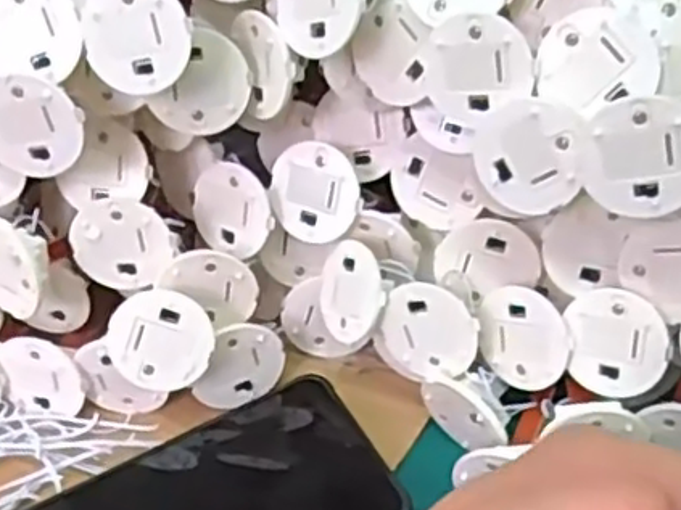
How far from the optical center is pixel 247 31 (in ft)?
1.172

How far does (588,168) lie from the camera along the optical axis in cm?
30.0

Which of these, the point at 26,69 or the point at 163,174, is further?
the point at 163,174

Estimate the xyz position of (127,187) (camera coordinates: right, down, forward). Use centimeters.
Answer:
(-8.3, -2.6, 38.1)

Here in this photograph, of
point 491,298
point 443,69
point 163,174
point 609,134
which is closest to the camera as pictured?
point 609,134

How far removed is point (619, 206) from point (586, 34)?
56 millimetres

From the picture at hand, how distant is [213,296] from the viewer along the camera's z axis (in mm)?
373

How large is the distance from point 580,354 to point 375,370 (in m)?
0.093

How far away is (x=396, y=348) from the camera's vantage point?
36.4 cm

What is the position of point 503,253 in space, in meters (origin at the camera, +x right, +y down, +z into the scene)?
(0.060, -0.001, 0.356)

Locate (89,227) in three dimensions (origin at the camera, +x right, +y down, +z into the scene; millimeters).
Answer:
(-96, -10, 370)

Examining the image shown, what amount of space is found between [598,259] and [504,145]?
55mm

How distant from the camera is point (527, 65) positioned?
313mm

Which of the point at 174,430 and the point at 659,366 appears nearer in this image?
the point at 659,366

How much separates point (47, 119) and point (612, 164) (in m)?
0.194

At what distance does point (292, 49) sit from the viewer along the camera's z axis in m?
0.345

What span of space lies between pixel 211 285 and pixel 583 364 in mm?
142

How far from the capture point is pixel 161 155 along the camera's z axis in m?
0.412

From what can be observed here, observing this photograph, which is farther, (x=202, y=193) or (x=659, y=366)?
(x=202, y=193)

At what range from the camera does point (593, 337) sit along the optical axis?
1.111 feet

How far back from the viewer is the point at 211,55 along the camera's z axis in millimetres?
353

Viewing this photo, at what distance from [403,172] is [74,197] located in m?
0.130

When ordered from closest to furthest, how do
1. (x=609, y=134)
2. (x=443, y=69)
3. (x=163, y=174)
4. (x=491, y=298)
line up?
(x=609, y=134)
(x=443, y=69)
(x=491, y=298)
(x=163, y=174)
